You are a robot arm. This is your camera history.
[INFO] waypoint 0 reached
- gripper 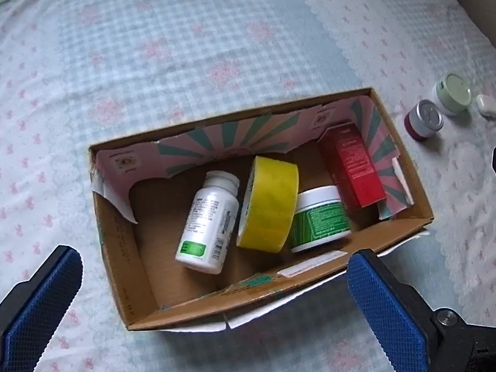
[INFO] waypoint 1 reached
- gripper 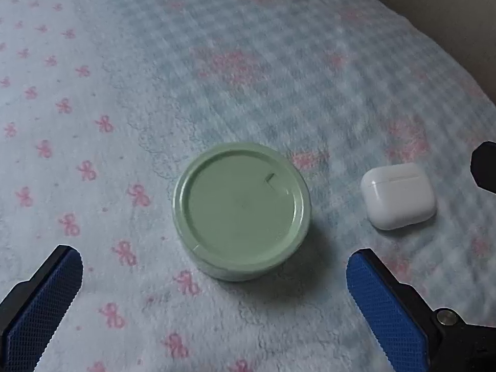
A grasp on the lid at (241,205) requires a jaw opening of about 0.068 m.
